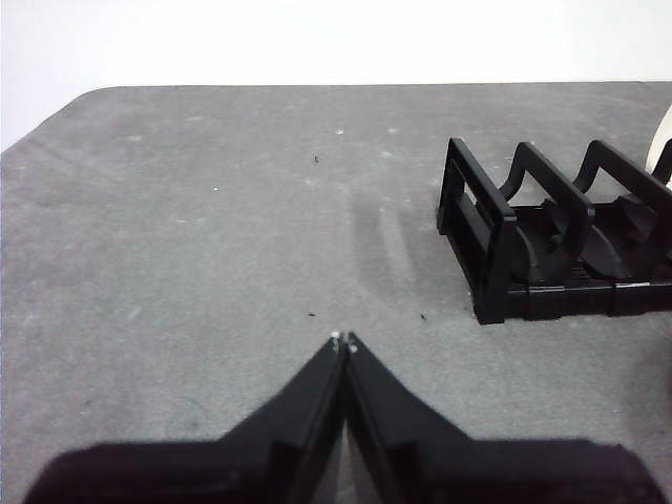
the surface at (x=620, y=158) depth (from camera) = 13 inches
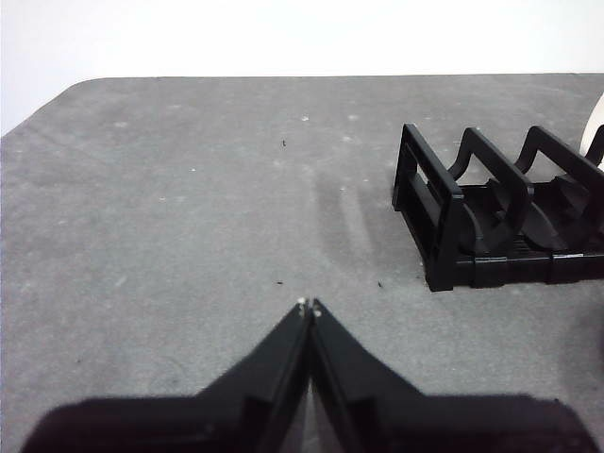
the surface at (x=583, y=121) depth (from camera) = 22 inches
